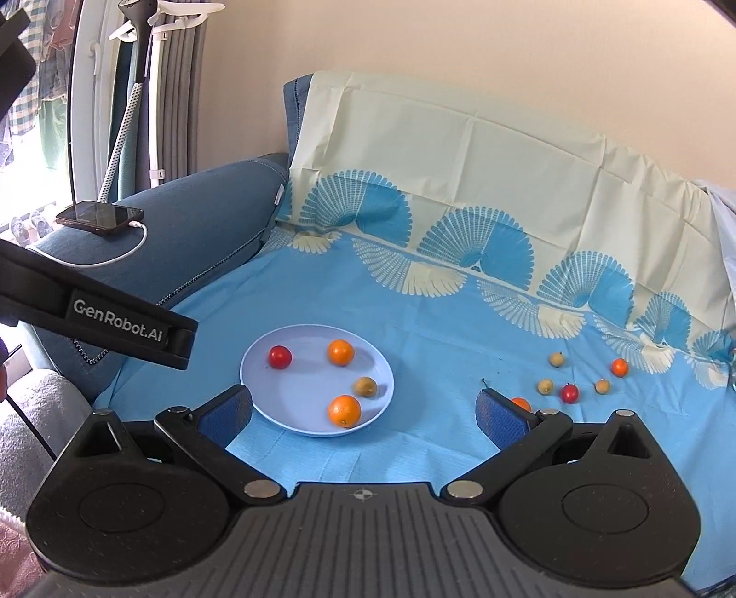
Input: With the phone as the fixed target, is the pale blue plate at (295,410) moved down or up in the image?
Output: Up.
Input: In terms of width, is the pale blue plate at (295,410) smaller than 40 centimetres? Answer yes or no.
Output: Yes.
Input: Which way must the phone move to be centred horizontally in the photo, right or left?
Output: Right.
Input: Direction check: does moving the pale blue plate at (295,410) to the phone mean going left or right in the image?
Output: Left.
Input: The phone is fixed in place; which horizontal direction should the brownish fruit at (365,387) be shifted to reach it?
Output: Left.
Input: Moving the red fruit at (279,357) horizontally to reach the phone: right or left?
Output: Left.
Input: Image-space vertical direction of the phone relative to the brownish fruit at (365,387): up or down?
Output: Up.
